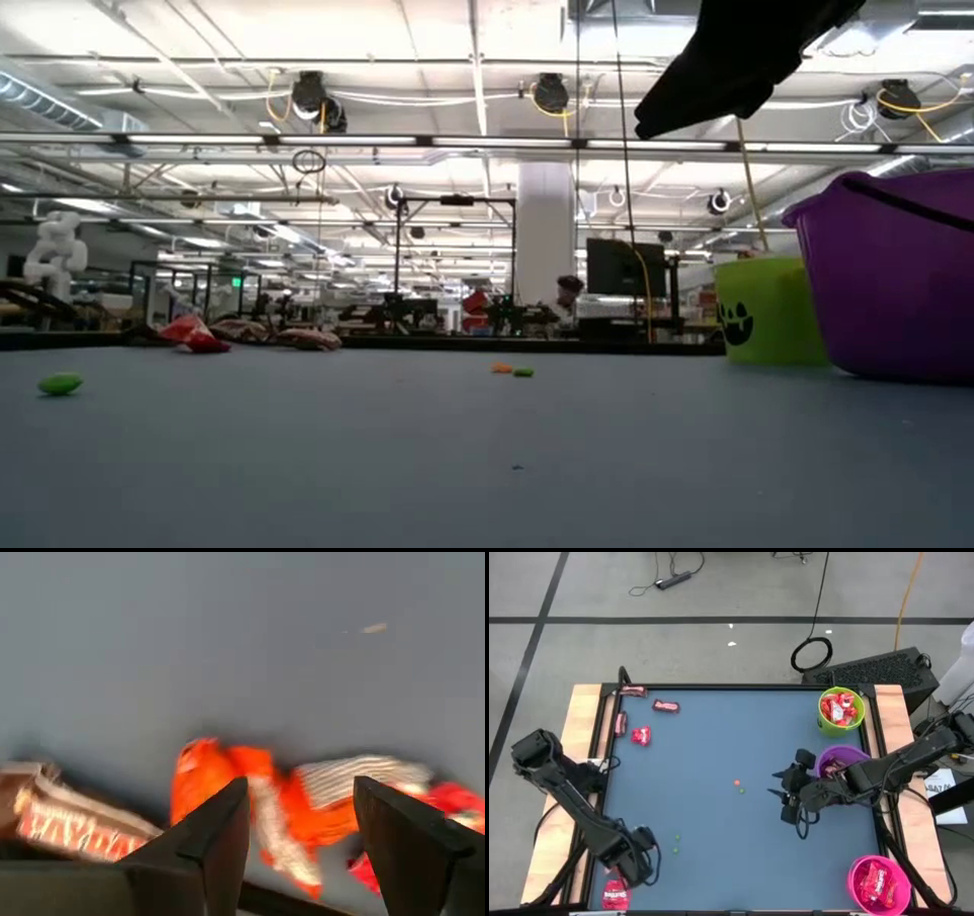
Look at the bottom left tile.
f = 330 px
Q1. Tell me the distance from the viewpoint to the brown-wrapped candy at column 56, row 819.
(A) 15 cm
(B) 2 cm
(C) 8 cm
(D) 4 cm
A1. (A) 15 cm

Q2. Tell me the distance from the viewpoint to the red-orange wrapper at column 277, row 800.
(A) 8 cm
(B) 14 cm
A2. (B) 14 cm

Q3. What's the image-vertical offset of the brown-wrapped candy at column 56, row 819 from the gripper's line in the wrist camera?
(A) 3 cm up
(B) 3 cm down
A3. (B) 3 cm down

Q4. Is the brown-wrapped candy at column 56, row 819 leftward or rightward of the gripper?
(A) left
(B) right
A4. (A) left

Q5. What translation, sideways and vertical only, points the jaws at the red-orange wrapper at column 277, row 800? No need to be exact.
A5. 1 cm left and 2 cm down.

